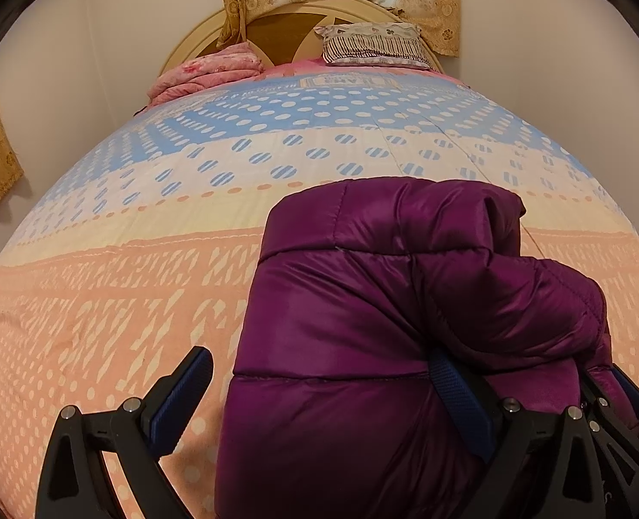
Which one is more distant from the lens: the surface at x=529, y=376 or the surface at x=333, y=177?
the surface at x=333, y=177
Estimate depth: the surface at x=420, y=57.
about 1021 millimeters
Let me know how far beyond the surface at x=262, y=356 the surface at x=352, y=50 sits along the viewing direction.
about 915 millimeters
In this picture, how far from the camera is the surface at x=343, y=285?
about 96 millimeters
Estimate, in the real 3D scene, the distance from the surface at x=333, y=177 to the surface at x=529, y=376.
about 237 millimeters
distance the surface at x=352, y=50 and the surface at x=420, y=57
about 368 millimeters
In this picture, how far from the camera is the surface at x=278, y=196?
about 243 millimeters
